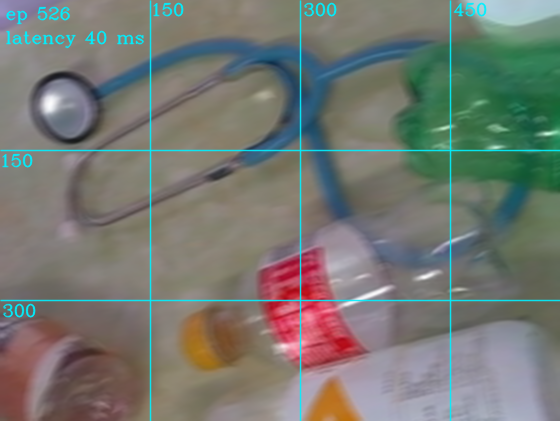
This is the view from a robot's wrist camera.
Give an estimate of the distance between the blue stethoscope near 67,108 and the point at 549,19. Around 12 in
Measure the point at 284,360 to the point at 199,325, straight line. Around 2 in
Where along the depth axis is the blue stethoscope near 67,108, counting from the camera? Around 19 in
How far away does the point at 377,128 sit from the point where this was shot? Around 15 in
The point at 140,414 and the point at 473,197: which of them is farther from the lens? The point at 140,414
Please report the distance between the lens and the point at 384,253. Around 12 in
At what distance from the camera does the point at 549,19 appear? Around 11 in
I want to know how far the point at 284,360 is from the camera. Around 13 in
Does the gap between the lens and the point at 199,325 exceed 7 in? Yes
